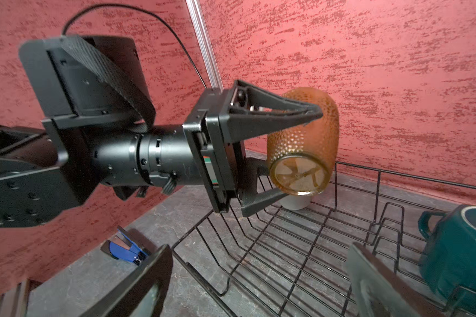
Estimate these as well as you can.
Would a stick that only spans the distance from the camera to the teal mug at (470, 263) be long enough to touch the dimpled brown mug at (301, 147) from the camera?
Yes

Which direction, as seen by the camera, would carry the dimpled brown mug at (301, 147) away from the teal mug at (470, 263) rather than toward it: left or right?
Left

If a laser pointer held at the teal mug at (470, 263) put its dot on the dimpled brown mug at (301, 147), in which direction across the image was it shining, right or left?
Left

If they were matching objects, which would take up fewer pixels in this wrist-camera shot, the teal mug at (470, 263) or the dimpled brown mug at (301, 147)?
The teal mug

